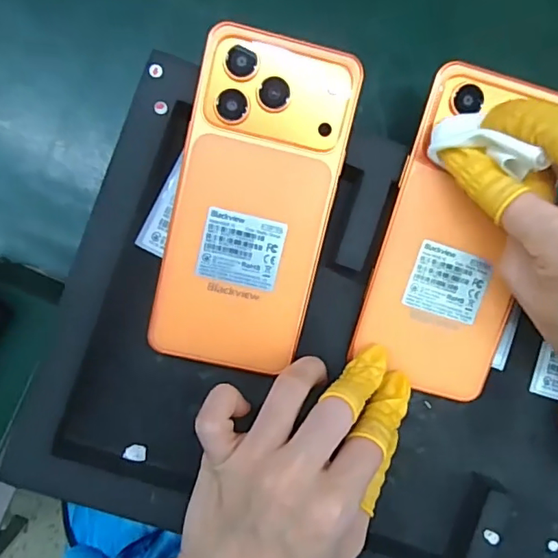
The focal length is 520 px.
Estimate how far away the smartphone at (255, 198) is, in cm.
26.1
